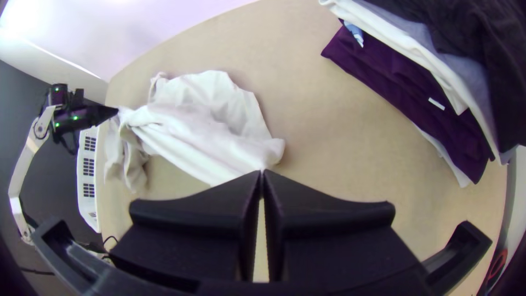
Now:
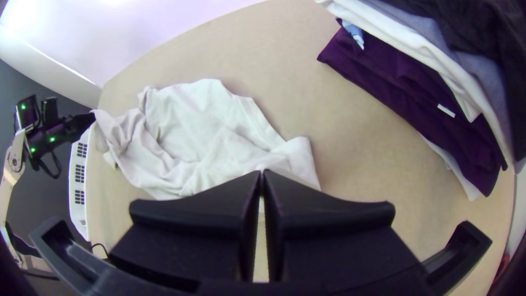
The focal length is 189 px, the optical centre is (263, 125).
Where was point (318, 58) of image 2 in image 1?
[322, 54]
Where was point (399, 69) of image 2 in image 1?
[394, 67]
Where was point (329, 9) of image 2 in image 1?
[331, 10]
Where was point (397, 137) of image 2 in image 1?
[392, 126]
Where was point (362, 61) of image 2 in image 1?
[362, 57]
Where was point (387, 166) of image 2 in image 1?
[382, 152]
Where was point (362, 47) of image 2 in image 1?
[362, 46]
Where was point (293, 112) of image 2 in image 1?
[299, 102]
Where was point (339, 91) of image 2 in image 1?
[340, 83]
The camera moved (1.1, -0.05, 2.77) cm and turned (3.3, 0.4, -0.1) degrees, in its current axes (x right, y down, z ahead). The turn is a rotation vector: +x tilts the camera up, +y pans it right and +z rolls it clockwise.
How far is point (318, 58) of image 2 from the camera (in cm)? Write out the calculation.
In image 1: (322, 54)
Lens distortion: too large to triangulate
Estimated depth ≈ 25.3 cm
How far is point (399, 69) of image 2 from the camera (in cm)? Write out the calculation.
In image 1: (394, 67)
Lens distortion: too large to triangulate
Estimated depth ≈ 15.0 cm
